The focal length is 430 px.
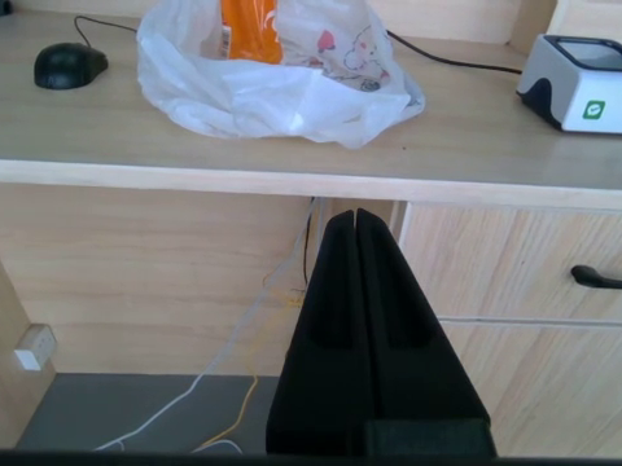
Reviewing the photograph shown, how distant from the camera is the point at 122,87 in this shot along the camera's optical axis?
43.2 centimetres

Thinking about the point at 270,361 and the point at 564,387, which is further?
the point at 270,361

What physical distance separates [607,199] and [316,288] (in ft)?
1.064

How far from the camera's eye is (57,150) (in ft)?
1.032

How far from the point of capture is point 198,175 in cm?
29.9

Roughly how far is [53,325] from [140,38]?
95.4 centimetres

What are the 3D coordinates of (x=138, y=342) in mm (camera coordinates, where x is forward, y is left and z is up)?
(1106, 461, -292)

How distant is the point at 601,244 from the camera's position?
351 millimetres

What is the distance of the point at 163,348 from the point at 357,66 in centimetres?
93.2

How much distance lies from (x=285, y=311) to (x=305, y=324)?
0.982m

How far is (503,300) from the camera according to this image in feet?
1.291

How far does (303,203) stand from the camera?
0.862 meters

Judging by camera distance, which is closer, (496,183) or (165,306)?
(496,183)

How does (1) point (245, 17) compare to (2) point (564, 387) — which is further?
(2) point (564, 387)

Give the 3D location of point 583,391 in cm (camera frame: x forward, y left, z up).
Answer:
(48.4, -32.3, -18.9)

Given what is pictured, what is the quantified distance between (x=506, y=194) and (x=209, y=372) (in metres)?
1.064

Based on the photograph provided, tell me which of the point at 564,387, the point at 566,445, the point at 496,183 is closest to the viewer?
the point at 496,183

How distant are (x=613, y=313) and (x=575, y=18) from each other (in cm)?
49.9

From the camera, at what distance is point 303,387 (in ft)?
0.221

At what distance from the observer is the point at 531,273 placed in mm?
372

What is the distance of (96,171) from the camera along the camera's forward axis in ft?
0.983

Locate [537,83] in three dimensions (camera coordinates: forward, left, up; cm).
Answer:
(44.5, -24.1, 16.0)

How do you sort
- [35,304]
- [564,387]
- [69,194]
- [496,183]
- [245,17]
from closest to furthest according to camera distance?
1. [496,183]
2. [245,17]
3. [564,387]
4. [69,194]
5. [35,304]
